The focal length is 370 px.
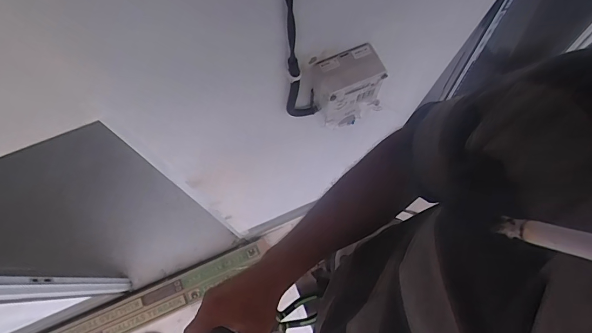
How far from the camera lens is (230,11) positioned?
53.4cm

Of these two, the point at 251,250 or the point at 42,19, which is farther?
the point at 251,250

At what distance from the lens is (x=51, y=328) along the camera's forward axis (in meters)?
2.187

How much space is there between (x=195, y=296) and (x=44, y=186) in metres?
1.135

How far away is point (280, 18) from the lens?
1.883 feet

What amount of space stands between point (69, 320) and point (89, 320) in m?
0.115

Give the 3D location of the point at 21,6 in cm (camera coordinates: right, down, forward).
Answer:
(-34.0, -19.8, 45.3)

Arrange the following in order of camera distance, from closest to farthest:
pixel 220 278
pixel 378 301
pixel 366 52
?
pixel 378 301 < pixel 366 52 < pixel 220 278

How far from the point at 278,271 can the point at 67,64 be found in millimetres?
408

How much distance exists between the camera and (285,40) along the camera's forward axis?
63.9 centimetres

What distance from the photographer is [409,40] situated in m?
0.874

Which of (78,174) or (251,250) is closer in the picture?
(78,174)

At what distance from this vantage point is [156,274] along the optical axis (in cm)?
255.8

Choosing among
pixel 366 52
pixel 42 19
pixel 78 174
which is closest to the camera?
pixel 42 19

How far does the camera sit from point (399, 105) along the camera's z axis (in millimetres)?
1225

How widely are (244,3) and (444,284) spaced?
45.9 cm

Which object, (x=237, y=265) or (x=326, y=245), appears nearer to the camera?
(x=326, y=245)

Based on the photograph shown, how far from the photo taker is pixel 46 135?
0.611m

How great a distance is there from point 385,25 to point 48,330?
2535 millimetres

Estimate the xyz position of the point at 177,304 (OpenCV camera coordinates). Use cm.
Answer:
(-77.4, 90.1, 239.6)

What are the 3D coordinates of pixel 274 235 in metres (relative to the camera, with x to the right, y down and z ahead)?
(-0.153, 0.494, 2.619)

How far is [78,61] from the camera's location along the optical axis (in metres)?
0.519

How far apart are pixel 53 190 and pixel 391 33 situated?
7.134ft
